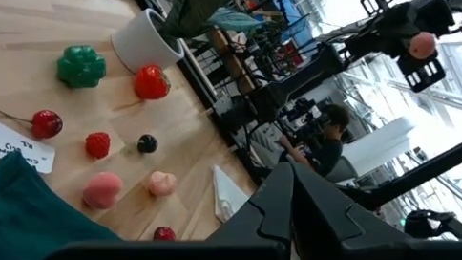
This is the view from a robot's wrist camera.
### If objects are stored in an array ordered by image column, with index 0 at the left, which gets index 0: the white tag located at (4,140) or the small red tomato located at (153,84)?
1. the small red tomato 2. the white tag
2. the white tag

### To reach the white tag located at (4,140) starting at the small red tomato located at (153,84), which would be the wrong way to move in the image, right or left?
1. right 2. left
1. right

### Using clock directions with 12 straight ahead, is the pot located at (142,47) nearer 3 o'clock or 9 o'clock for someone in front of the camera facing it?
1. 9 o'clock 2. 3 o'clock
2. 3 o'clock

